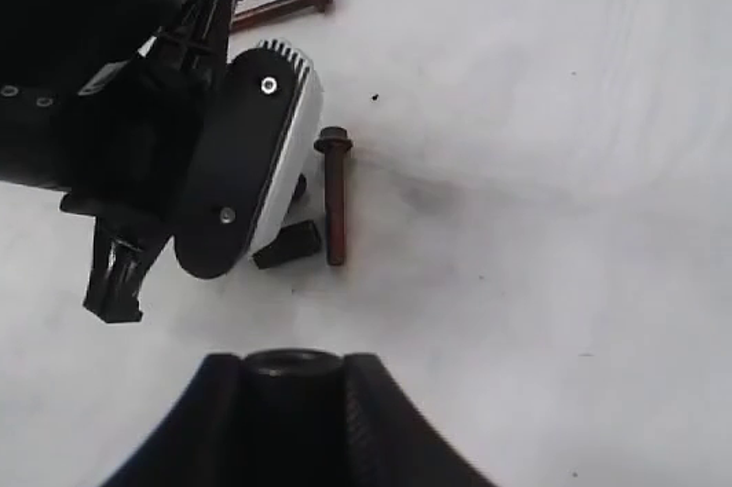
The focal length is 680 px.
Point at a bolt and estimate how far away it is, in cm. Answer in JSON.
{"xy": [333, 143], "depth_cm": 35.8}
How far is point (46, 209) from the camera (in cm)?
41.5
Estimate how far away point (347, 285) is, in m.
0.339
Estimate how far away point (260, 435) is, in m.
0.103
